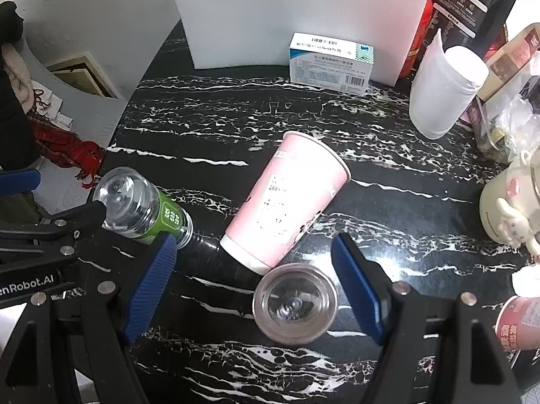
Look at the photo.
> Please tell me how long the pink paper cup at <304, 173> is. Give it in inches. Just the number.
5.4
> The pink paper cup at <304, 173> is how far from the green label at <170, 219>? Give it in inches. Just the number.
5.4
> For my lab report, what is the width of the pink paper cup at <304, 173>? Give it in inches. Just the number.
2.7
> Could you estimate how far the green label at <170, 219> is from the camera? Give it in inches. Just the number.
9.4
